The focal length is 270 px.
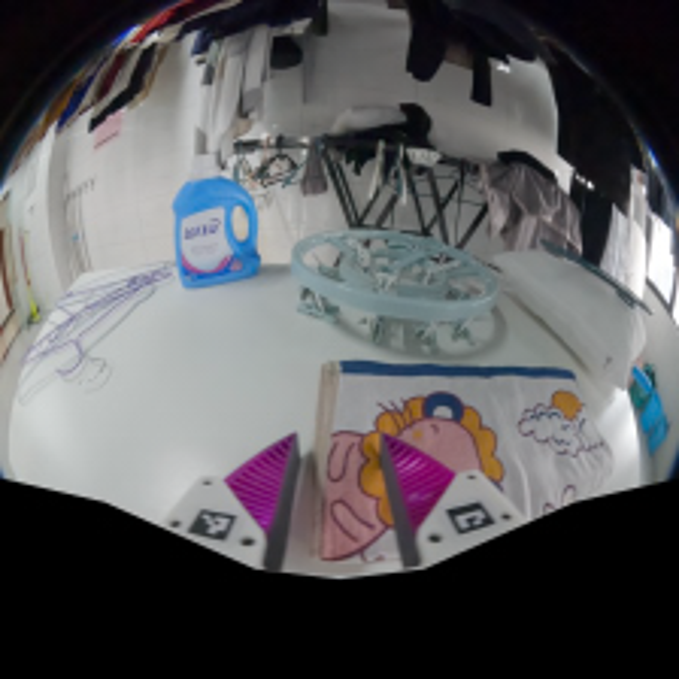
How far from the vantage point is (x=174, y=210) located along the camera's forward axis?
0.333m

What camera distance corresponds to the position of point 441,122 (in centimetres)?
100.2

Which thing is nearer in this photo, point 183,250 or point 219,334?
point 219,334

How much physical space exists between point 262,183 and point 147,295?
524 millimetres

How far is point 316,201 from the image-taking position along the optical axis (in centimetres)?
138.9

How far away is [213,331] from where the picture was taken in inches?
12.55

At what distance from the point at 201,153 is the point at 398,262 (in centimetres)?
81.7

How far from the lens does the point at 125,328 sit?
306mm

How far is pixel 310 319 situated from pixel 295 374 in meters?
0.106

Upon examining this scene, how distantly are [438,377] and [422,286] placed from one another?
0.442 ft

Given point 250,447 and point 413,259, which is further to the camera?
point 413,259

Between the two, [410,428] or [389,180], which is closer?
[410,428]

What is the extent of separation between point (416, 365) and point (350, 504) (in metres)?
0.171

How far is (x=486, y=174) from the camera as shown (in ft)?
2.344

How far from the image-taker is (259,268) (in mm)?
463

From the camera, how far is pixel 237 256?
1.399 ft

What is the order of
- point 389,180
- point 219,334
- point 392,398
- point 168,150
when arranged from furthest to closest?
point 168,150 > point 389,180 > point 219,334 > point 392,398

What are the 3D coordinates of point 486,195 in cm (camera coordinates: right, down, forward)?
(51.5, -50.3, 72.5)

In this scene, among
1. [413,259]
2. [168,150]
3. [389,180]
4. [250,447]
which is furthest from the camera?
[168,150]

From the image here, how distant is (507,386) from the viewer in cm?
25.6

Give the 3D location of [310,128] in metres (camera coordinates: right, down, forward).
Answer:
(-0.156, -1.120, 1.076)

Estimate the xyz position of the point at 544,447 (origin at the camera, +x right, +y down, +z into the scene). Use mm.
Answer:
(206, 110, 188)

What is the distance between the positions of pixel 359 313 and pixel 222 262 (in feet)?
0.821
